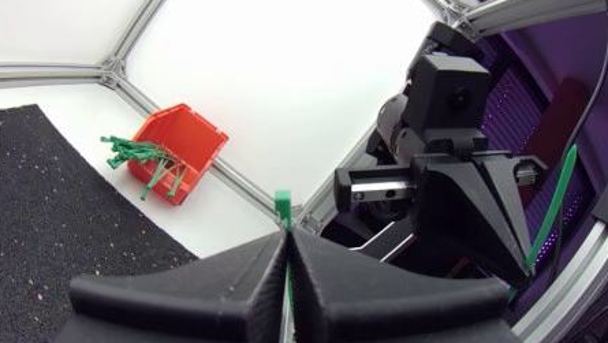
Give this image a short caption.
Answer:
Gripper view of robot workcell with zip ties
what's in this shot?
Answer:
A black two-finger gripper holds a thin green strip, with another robot arm on the right and an orange-red bin of green zip ties on the left, inside a white-panelled metal frame.
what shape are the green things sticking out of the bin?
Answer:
They're long, thin strips with small blocky heads at one end.
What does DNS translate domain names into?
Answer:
IP addresses
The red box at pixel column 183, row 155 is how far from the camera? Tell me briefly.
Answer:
Around 68.9 cm.
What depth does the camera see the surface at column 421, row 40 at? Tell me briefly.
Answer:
74.5 cm or so.
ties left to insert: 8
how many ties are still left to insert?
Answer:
There are 8 ties left to insert.
